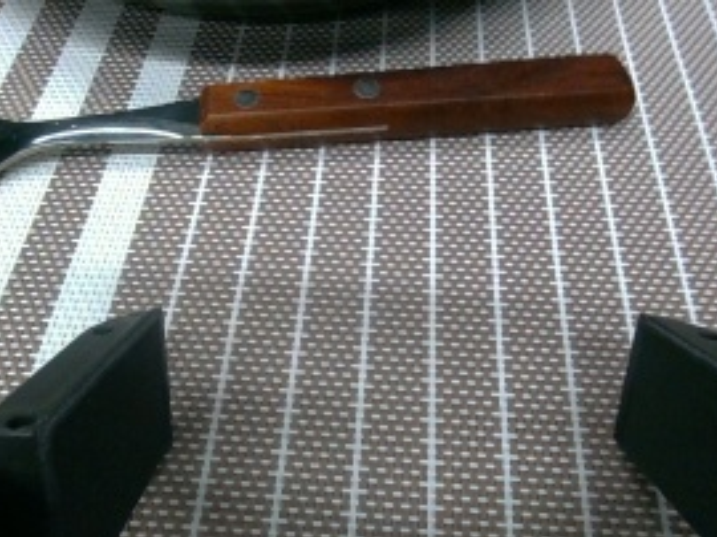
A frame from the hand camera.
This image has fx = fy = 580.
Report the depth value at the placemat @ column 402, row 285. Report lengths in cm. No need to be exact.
12 cm

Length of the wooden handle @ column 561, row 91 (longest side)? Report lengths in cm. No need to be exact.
10 cm

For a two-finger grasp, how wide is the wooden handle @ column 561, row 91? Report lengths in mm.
15 mm

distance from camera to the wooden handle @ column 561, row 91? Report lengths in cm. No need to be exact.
13 cm

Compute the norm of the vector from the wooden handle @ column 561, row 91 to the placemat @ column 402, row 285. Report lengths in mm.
60 mm

